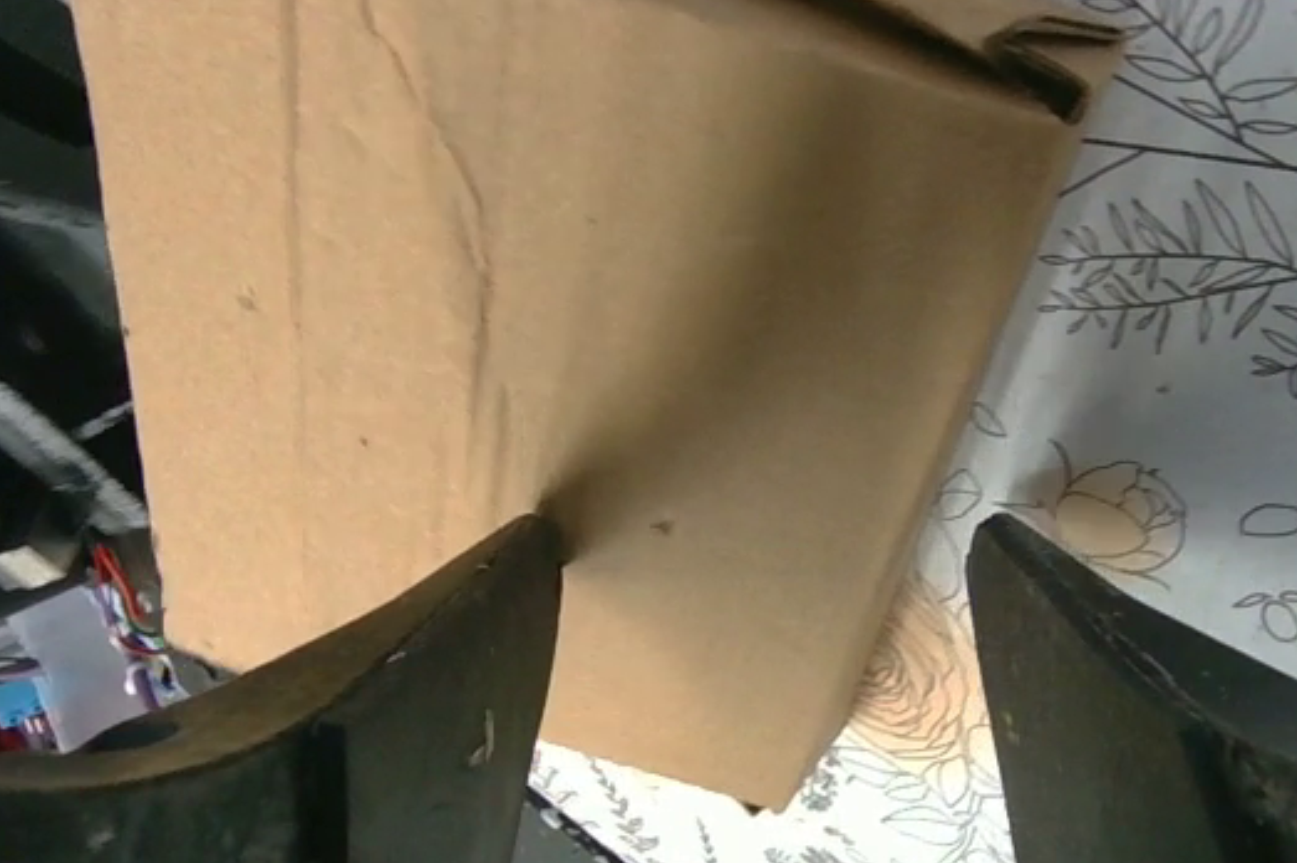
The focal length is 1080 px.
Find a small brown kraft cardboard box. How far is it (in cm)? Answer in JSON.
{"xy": [586, 142], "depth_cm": 11.5}
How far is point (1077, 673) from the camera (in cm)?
9.5
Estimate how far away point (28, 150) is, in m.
0.160
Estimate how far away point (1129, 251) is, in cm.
13.1
